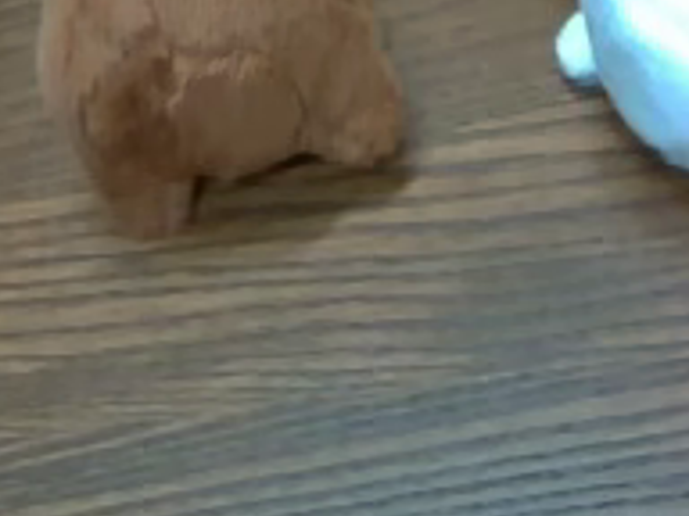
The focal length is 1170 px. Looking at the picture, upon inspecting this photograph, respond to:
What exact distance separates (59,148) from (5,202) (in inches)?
0.89

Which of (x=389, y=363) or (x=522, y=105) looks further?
(x=522, y=105)

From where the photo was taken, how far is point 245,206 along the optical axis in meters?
0.301

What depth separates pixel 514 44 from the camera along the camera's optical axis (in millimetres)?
321

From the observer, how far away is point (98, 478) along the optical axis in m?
0.260

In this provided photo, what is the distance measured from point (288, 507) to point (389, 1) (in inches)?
6.12

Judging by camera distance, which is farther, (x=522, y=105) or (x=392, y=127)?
(x=522, y=105)

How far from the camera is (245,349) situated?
0.275 metres

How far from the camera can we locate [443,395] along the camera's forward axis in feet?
0.856

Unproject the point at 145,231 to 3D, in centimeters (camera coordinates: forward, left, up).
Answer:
(30.0, 5.2, 0.7)

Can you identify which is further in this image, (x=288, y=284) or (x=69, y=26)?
(x=288, y=284)

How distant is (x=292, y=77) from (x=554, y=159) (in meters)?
0.071

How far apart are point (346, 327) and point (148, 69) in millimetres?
74

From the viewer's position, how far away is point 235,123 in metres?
0.270

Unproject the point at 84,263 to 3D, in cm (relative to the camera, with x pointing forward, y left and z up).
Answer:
(29.6, 6.7, -0.2)

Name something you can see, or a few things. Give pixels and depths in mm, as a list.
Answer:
- brown plush (209,8): 251 mm

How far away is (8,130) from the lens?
1.084 ft

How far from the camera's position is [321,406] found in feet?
0.863
